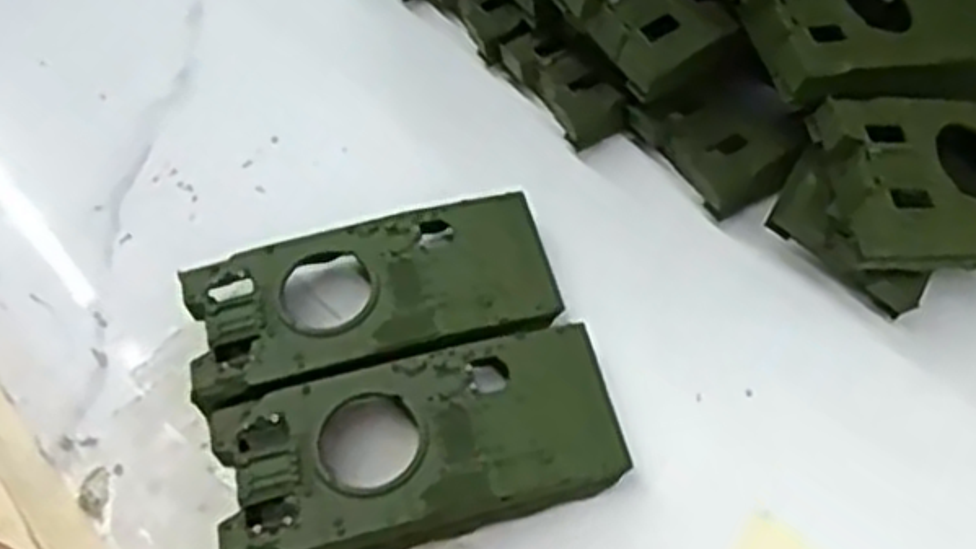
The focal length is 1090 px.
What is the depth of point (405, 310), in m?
0.312
